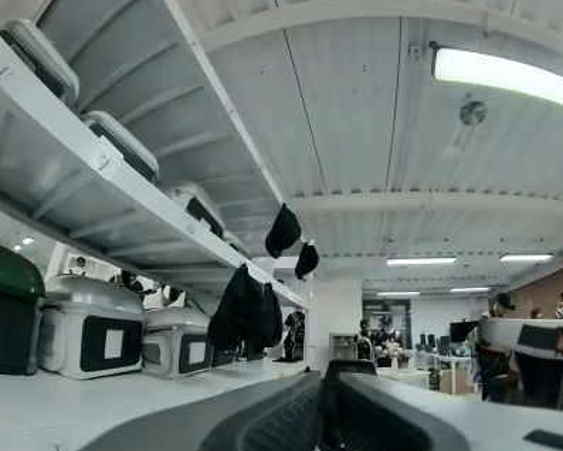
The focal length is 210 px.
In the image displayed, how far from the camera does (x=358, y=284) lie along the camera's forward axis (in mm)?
5004

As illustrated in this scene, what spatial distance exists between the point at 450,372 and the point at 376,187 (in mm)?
3870

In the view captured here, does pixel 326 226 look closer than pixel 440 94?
No

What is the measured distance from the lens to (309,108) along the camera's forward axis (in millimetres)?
1771

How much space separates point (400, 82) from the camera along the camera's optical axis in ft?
4.506

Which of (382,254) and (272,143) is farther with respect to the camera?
(382,254)

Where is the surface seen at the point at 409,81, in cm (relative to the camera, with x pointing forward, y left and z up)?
(133.6, -89.0, 114.7)

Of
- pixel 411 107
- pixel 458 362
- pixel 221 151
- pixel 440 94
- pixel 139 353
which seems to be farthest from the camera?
pixel 458 362

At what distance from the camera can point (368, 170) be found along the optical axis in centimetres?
227.1

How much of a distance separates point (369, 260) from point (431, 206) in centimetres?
221.7

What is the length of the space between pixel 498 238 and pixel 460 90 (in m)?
3.300

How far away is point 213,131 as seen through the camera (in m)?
0.802

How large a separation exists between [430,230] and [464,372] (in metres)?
2.951

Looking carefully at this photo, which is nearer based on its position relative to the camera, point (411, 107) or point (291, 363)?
point (291, 363)

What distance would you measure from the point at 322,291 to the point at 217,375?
15.598 ft

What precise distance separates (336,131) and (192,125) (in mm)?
1493

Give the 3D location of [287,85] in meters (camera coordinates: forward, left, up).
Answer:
(1.621, -0.007, 1.112)

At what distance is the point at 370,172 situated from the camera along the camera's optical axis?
2.283 m

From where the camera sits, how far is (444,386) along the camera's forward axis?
8.473 ft

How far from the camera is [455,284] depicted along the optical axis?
4.128 m

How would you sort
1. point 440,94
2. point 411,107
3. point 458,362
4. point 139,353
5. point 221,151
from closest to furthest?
1. point 139,353
2. point 221,151
3. point 440,94
4. point 411,107
5. point 458,362

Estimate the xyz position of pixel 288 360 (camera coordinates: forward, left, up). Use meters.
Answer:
(1.292, -0.018, -0.926)

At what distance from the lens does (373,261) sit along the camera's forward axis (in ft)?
13.899
